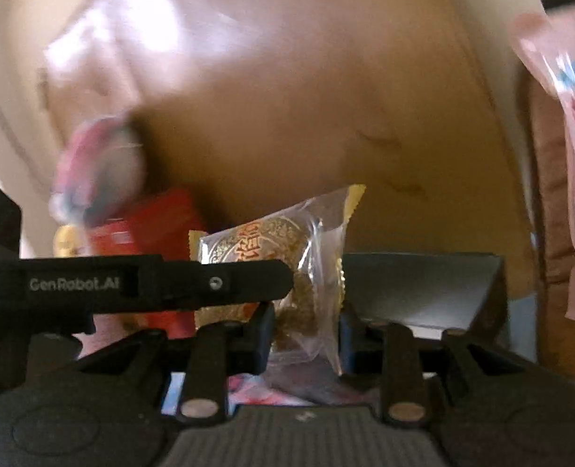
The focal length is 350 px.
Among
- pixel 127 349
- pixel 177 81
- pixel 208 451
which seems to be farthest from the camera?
pixel 177 81

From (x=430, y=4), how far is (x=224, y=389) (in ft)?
0.899

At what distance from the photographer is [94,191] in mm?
396

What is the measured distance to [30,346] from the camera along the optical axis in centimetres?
12.2

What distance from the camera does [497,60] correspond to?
0.706ft

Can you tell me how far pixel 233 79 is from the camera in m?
0.341

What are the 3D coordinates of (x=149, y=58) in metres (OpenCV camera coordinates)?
(-0.183, -0.227, 0.391)

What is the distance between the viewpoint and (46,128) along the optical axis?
648mm

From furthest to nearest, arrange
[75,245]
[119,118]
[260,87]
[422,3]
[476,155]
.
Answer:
[75,245], [119,118], [260,87], [476,155], [422,3]

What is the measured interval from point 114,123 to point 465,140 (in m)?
0.434

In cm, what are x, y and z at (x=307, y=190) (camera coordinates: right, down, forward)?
(2.1, -4.5, 36.7)

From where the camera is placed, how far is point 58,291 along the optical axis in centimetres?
9.7

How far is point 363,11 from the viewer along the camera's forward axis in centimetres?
23.7

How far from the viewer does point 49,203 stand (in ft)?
2.365

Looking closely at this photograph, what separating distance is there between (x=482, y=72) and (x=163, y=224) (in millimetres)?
363

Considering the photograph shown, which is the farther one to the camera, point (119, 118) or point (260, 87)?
point (119, 118)

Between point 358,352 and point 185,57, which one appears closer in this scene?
point 358,352

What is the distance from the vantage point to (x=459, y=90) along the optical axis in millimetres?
232

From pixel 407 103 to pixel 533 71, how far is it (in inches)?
4.31

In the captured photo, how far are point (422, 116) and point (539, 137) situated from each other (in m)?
0.103

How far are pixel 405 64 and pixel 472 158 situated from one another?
0.097 meters

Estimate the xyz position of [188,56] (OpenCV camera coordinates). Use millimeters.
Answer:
(-118, -205, 359)

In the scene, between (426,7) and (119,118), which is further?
(119,118)
